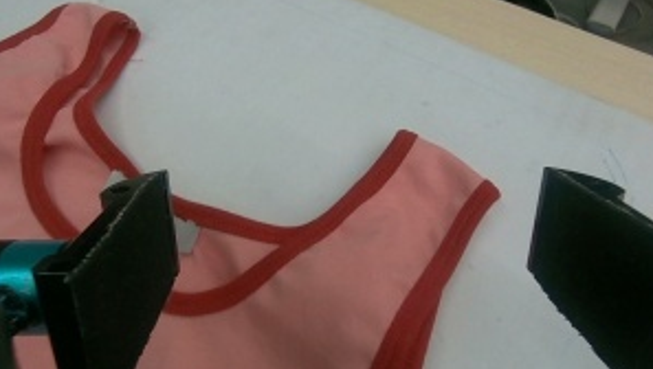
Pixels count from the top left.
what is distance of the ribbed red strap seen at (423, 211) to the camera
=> 0.206 m
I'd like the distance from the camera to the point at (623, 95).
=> 0.279 m
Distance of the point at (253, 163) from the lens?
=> 0.227 m
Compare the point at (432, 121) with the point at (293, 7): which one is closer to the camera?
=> the point at (432, 121)
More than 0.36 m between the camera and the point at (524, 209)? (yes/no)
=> no
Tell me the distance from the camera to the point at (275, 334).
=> 0.169 m
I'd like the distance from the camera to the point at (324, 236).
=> 0.184 m
